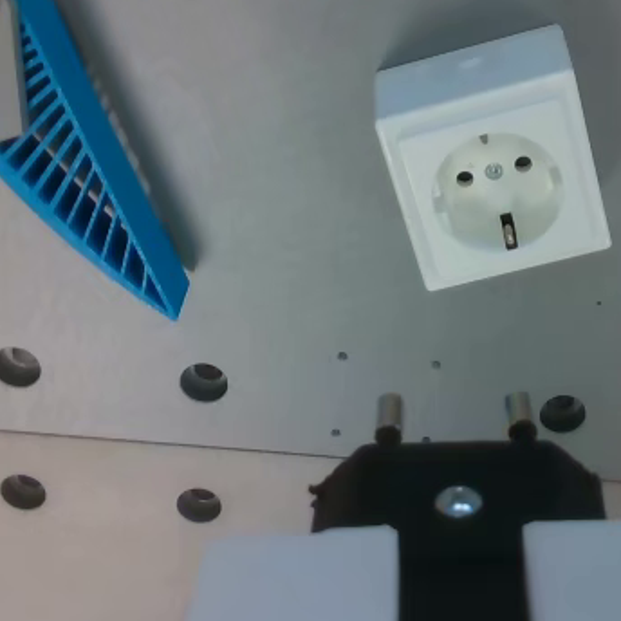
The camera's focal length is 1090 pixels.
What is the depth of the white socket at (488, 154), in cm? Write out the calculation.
Real size ≈ 7.3 cm
Edges: (462, 51), (517, 269)
Size in pixels = √((517 - 462)² + (269 - 51)²) = 225 px
Depth = focal length × real size / size in pixels = 1090 × 7.3 / 225 = 35.4 cm
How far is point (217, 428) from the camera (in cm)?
43.1
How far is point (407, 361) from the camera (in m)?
0.417
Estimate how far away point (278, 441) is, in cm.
43.4
